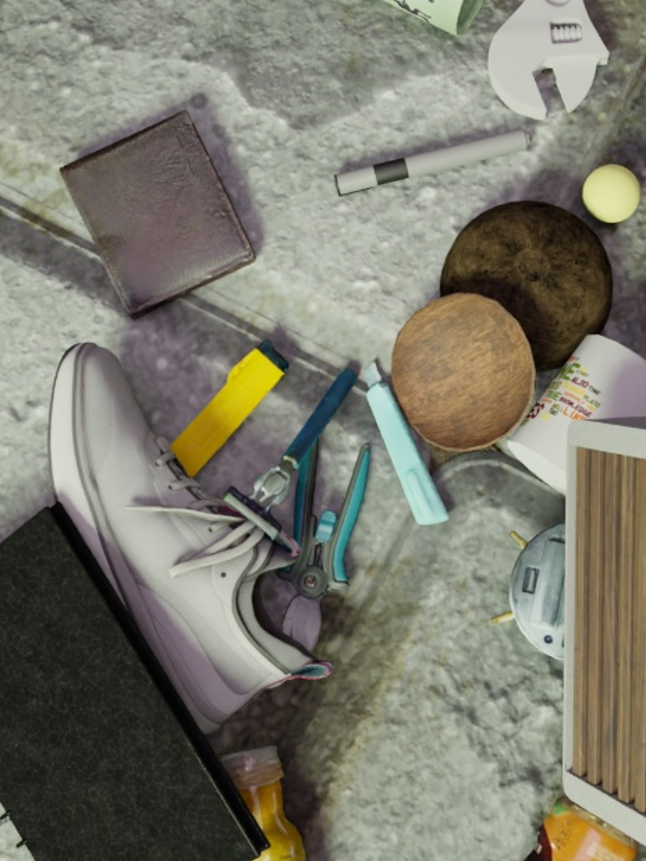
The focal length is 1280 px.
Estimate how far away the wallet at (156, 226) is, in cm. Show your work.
Edges: (123, 138), (193, 289)
Physical size parallel to the image plane ≈ 11.6 cm
Size in the image = √((193 - 123)² + (289 - 138)²) = 166 px
Distance from the camera = focal length · physical size / size in the image = 1280 · 11.6 / 166 = 89.4 cm
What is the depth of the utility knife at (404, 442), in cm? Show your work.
Edges: (365, 364), (436, 524)
Physical size parallel to the image plane ≈ 11.8 cm
Size in the image = √((436 - 365)² + (524 - 364)²) = 175 px
Distance from the camera = focal length · physical size / size in the image = 1280 · 11.8 / 175 = 86.3 cm
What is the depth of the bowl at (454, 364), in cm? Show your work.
Edges: (462, 293), (462, 453)
Physical size parallel to the image plane ≈ 10.6 cm
Size in the image = 453 - 293 = 160 px
Distance from the camera = focal length · physical size / size in the image = 1280 · 10.6 / 160 = 84.8 cm
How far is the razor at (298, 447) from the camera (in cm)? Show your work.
Edges: (359, 367), (241, 511)
Physical size parallel to the image plane ≈ 11.9 cm
Size in the image = √((359 - 241)² + (511 - 367)²) = 186 px
Distance from the camera = focal length · physical size / size in the image = 1280 · 11.9 / 186 = 81.9 cm
